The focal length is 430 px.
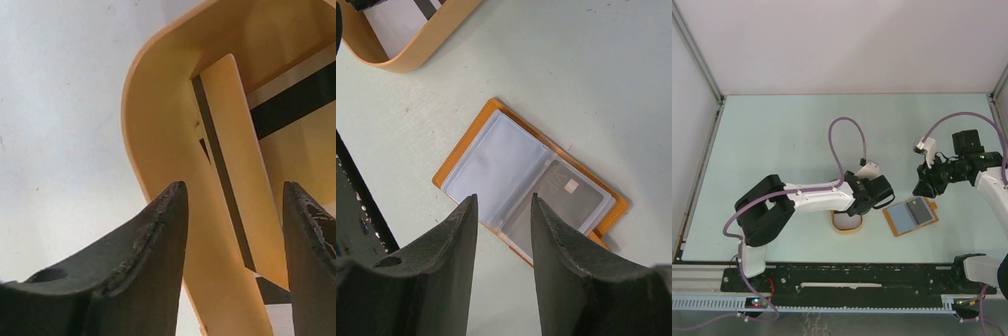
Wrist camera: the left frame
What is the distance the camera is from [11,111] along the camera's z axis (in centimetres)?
29.5

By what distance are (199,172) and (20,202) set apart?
170mm

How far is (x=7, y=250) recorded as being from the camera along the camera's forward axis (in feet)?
1.12

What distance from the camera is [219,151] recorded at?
182 millimetres

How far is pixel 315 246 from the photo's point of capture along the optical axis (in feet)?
0.29

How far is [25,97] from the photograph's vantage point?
28.2 cm

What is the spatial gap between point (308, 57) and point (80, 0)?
13.2 cm

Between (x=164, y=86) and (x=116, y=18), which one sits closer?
(x=164, y=86)

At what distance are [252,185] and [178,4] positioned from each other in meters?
0.09

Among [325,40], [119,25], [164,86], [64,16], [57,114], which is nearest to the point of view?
[325,40]

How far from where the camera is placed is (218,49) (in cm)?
16.5

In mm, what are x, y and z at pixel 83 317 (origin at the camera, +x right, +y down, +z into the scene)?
(-9, 17, 52)

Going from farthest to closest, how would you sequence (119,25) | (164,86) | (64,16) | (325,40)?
(64,16), (119,25), (164,86), (325,40)

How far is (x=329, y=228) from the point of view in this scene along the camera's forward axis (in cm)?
9.6

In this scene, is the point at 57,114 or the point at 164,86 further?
the point at 57,114

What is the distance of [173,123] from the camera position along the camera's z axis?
182mm

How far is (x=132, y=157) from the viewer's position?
0.17m

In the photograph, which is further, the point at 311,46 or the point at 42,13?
the point at 42,13

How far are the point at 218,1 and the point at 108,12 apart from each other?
9.4cm

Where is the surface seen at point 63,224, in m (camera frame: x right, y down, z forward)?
(-0.065, 0.035, 0.290)

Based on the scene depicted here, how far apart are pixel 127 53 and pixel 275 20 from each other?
9.1 cm

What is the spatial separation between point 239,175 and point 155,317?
0.10m

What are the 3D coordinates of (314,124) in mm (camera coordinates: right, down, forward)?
(57, -17, 161)
